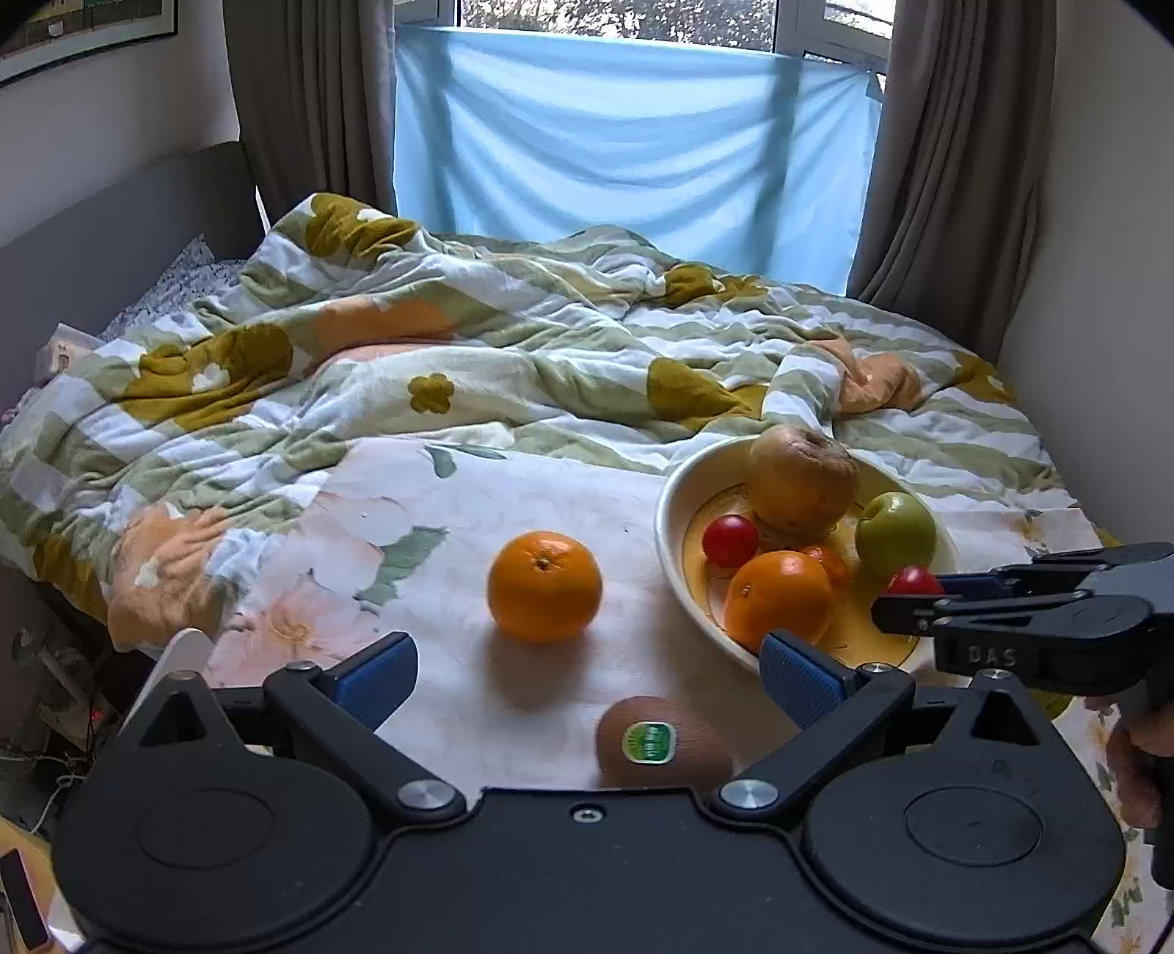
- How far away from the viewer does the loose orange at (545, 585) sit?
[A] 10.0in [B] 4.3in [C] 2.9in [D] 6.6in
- A
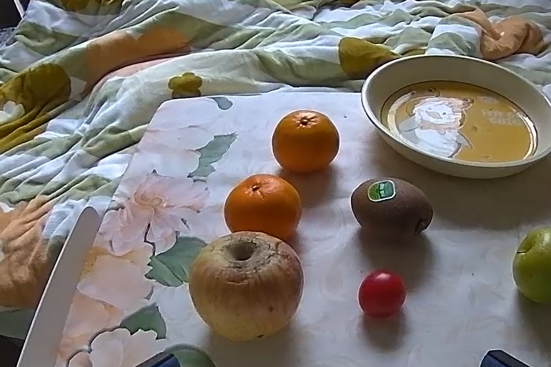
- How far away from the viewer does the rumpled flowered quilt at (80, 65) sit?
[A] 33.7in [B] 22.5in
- A
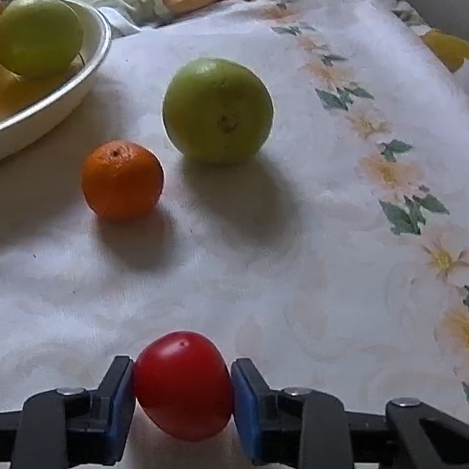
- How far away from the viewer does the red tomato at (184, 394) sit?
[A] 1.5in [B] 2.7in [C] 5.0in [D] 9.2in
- C
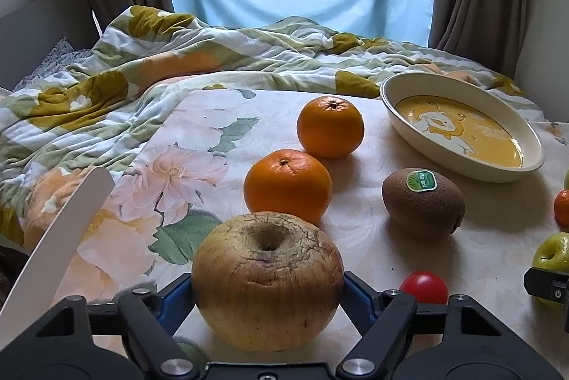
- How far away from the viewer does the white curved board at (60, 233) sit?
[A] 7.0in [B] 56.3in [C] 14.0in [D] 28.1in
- A
